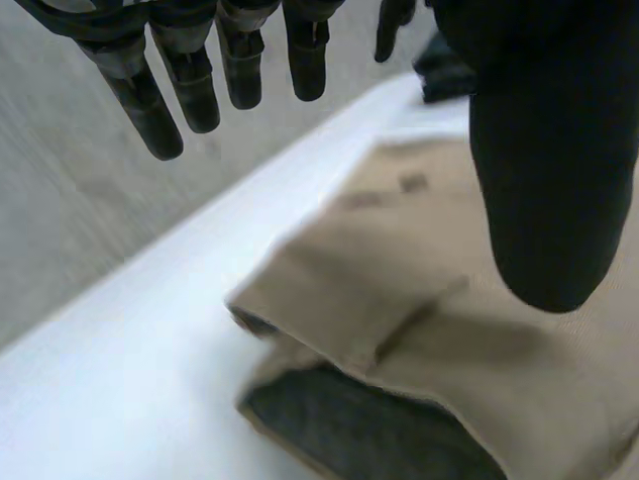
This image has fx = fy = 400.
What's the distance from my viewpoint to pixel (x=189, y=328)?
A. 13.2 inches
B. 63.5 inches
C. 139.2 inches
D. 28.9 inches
A
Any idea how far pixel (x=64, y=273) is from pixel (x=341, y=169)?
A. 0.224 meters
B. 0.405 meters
B
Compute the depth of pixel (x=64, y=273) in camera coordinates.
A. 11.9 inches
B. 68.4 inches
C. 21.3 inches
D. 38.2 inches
C
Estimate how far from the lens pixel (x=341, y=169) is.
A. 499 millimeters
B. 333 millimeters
A
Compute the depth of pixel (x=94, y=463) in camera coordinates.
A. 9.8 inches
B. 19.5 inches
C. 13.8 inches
A
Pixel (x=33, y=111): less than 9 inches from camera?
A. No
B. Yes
A
